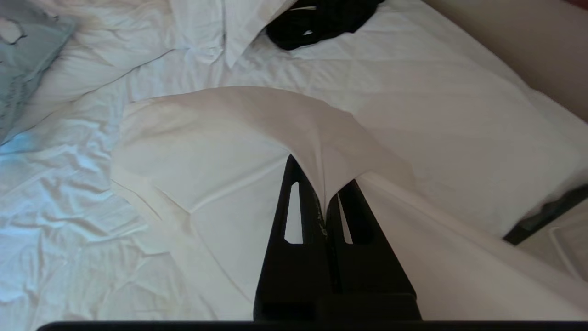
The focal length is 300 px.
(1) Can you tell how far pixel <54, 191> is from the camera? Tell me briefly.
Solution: The depth is 91.1cm.
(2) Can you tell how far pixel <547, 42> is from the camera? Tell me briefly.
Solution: The depth is 67.1cm.
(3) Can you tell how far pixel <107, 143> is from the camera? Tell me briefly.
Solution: The depth is 92.3cm.
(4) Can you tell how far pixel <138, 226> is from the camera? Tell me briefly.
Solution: The depth is 76.3cm.
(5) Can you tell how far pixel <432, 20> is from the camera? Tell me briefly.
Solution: The depth is 82.1cm.
